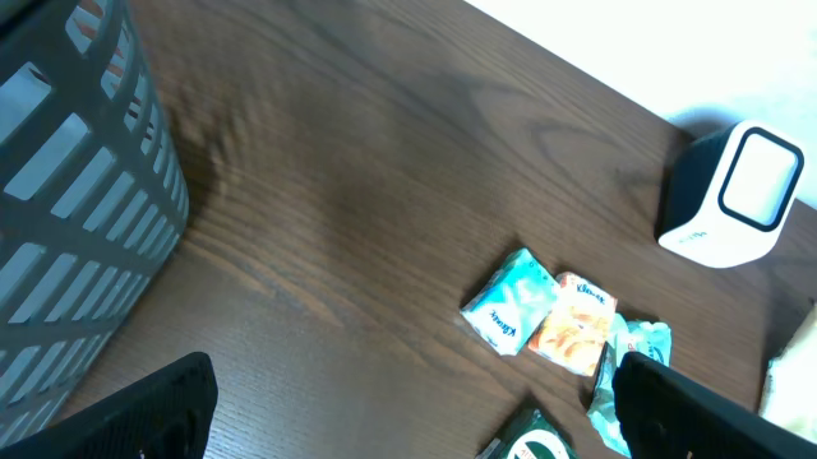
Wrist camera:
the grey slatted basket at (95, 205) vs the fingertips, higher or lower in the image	higher
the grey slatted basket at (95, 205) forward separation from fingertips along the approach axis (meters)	0.082
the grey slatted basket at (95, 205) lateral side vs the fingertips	left
